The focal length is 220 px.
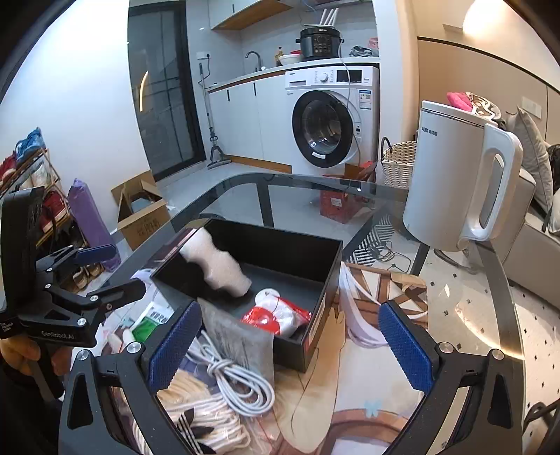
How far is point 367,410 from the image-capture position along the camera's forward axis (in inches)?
5.55

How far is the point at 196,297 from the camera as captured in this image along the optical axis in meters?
0.258

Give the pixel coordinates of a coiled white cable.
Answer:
[238, 382]

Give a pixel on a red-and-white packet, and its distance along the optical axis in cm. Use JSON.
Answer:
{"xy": [277, 317], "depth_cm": 20.6}

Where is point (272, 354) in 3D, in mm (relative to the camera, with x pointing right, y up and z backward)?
(-13, -80, -140)

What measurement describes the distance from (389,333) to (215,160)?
2.436 metres

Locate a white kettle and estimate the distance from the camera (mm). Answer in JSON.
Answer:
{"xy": [459, 179], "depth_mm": 220}

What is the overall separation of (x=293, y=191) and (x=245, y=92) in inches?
58.47

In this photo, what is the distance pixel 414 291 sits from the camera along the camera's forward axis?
0.237 meters

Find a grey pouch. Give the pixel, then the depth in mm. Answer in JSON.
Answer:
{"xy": [242, 340], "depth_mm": 147}

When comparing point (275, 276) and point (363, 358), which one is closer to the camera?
point (363, 358)

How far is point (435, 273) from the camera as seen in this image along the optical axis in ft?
2.568

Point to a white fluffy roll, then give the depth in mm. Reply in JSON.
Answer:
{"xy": [217, 266], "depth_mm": 232}

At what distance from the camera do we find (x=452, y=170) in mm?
221

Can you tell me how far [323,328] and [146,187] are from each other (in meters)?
1.330

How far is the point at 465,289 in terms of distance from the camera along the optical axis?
2.241 ft

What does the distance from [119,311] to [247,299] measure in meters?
0.216

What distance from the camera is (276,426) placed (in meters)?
0.138

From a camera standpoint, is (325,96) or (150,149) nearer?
(325,96)

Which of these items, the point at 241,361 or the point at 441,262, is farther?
the point at 441,262

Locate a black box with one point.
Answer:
(329, 266)

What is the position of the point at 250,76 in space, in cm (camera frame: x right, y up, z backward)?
(-32.1, 133.3, -132.7)

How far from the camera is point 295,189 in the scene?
0.577 m
